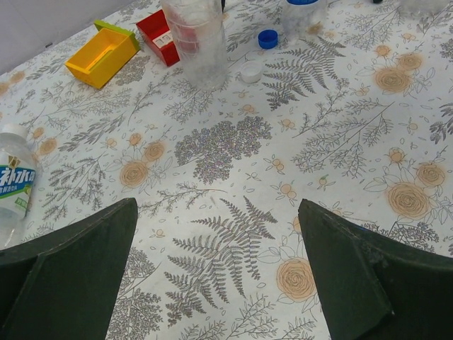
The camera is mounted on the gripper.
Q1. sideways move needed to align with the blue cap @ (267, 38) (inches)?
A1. Roughly 3 in to the right for the blue cap @ (267, 38).

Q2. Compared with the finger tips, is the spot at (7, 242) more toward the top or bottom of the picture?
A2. The spot at (7, 242) is closer to the bottom edge than the finger tips.

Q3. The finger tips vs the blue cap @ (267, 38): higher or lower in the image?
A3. In the image, the finger tips appear lower than the blue cap @ (267, 38).

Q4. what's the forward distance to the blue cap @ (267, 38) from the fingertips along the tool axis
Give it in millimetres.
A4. I'd say 353 mm.

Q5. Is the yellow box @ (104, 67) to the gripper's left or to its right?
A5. Left, no doubt.

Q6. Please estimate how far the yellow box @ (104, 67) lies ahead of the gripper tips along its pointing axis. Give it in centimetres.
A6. 33 cm forward.

